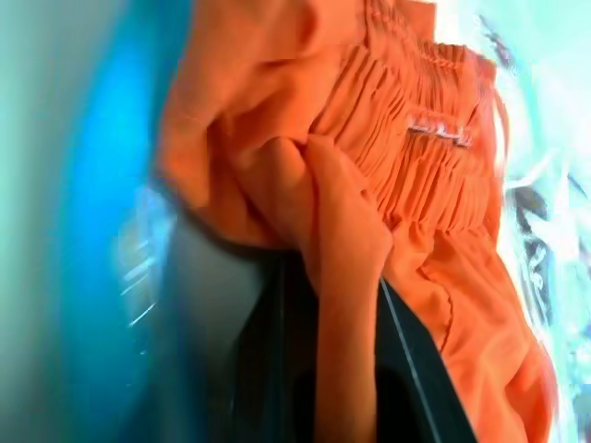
How far away does pixel [280, 219] sit from the point where this was shot? Reply in plain English. -> Depth: 3 inches.
Which one's nearer, pixel [395, 185] or pixel [278, 71]? Reply in plain English. -> Pixel [278, 71], by the look of it.
depth of the orange cloth at [388, 185]
Reply in plain English. -> It's about 4 inches away.
